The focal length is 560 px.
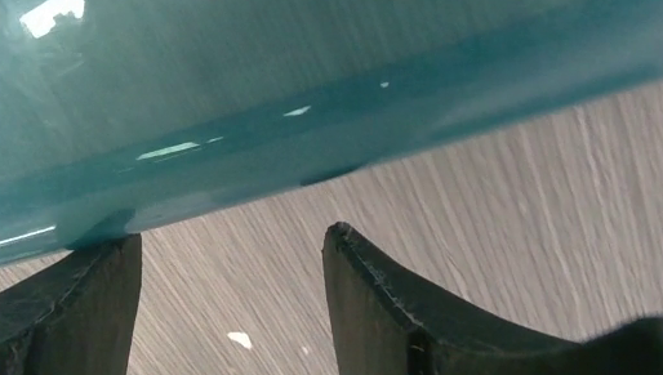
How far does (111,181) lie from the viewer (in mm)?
187

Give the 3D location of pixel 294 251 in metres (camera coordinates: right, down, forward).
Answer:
(-0.014, 0.024, 0.207)

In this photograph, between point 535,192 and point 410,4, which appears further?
point 535,192

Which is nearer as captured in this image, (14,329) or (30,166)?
(14,329)

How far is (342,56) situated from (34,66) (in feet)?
0.32

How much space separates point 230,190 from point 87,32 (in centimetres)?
7.0

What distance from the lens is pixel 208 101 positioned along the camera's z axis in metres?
0.17

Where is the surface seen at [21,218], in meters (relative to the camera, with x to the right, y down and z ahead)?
(-0.116, 0.012, 0.194)

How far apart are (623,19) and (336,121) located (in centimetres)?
8.4

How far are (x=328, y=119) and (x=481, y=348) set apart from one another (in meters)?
0.12

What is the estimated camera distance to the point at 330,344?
0.23 metres

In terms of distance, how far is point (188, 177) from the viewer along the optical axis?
18.8cm

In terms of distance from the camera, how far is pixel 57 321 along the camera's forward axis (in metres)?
0.08

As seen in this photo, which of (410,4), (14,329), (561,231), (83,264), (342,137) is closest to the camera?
(14,329)

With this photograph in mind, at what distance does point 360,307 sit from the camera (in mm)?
107

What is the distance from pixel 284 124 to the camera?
0.18 metres

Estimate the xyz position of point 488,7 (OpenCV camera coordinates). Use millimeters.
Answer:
(43, -51, 162)

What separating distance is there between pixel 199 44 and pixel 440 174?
0.09m

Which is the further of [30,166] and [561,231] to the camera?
[561,231]

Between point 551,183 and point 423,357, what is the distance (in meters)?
0.14

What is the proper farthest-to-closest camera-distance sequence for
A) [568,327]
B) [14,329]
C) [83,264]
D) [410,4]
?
[568,327] > [410,4] > [83,264] > [14,329]

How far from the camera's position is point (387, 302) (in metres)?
0.09

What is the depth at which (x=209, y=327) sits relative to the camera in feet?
0.75
